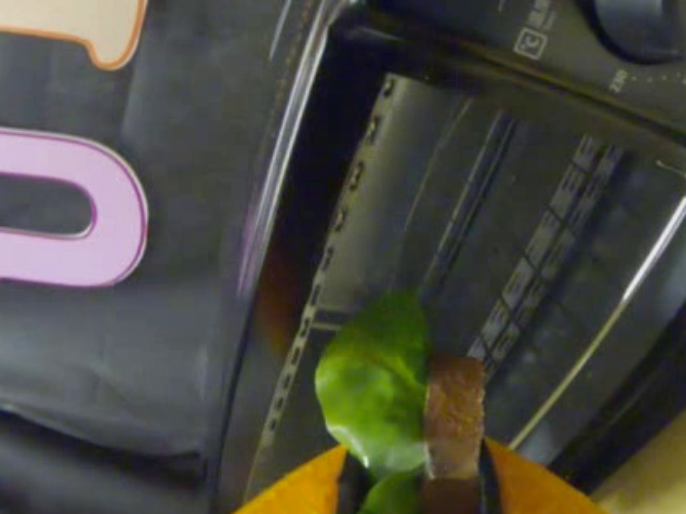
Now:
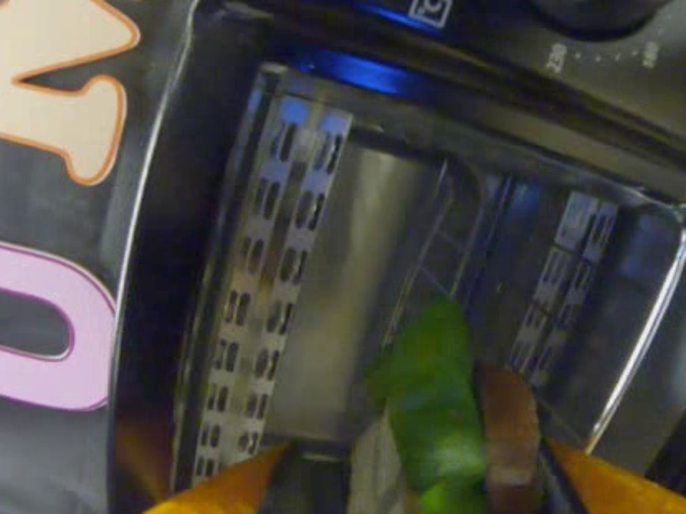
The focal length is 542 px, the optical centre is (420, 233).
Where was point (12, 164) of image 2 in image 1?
[31, 56]
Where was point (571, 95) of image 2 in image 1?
[622, 105]
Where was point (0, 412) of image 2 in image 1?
[23, 297]
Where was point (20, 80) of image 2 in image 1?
out of view
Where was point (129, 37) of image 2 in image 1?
out of view
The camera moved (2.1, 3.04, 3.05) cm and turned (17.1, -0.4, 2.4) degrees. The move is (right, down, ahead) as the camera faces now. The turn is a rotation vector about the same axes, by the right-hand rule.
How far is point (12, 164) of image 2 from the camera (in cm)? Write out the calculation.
Match in image 1: (31, 56)
Lens distortion: too large to triangulate
Depth by eye ~ 50.2 cm
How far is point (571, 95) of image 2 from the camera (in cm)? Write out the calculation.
Match in image 1: (622, 105)
Lens distortion: too large to triangulate
Depth by eye ~ 9.8 cm
